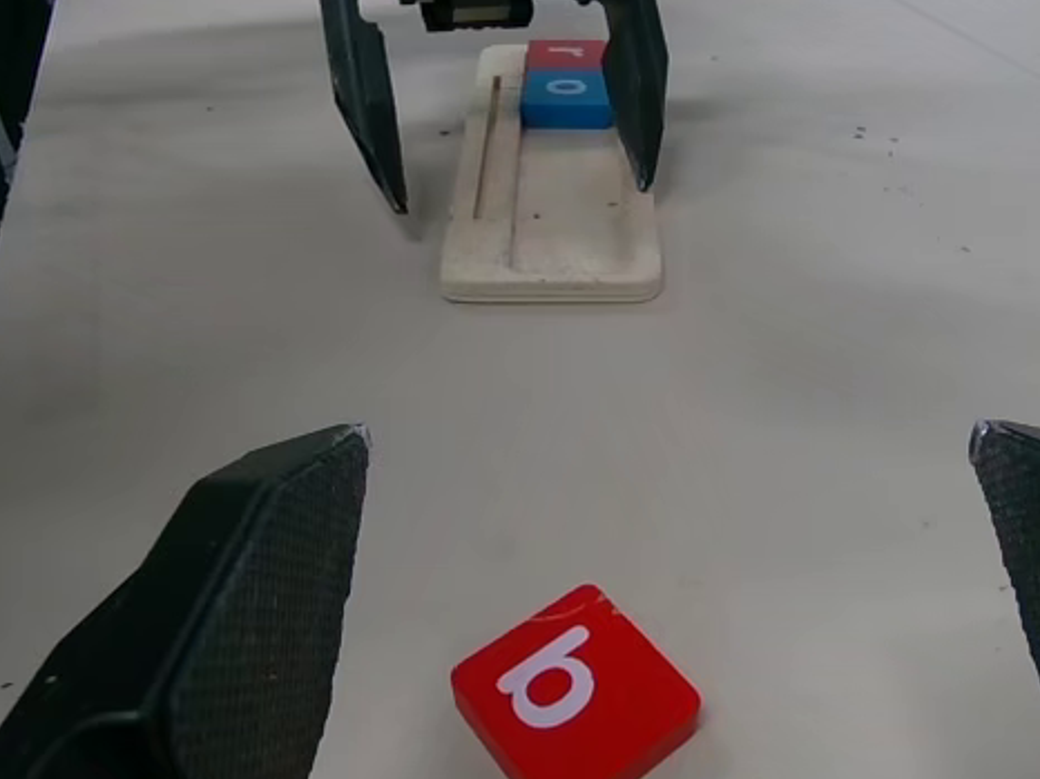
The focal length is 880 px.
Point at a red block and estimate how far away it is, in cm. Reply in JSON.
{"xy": [570, 697], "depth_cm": 14.3}
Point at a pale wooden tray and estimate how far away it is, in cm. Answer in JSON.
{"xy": [550, 222], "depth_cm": 25.8}
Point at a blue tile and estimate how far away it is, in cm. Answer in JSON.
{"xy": [561, 99], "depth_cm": 30.7}
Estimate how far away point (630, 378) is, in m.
0.210
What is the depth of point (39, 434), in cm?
19.7
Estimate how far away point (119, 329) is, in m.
0.225
